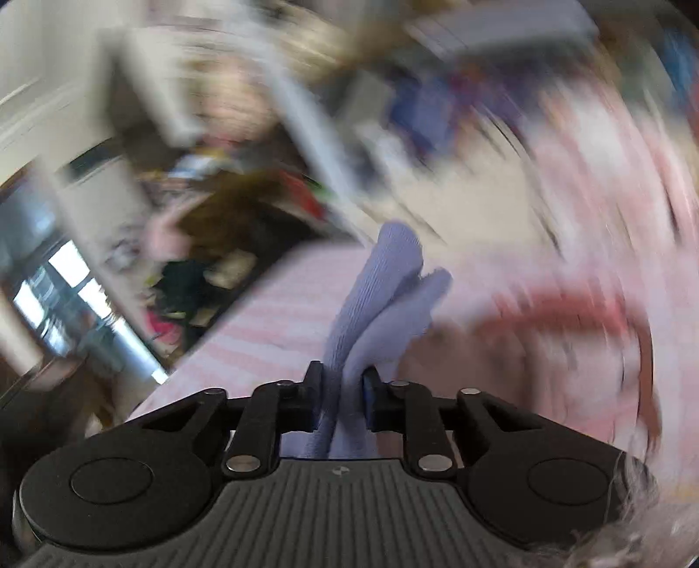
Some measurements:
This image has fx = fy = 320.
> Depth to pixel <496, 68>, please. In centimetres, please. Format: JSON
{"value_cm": 31.5}
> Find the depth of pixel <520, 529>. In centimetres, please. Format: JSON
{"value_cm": 3.5}
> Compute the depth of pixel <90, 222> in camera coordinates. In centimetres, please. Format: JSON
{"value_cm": 175.0}
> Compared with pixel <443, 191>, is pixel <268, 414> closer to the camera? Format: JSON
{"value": true}
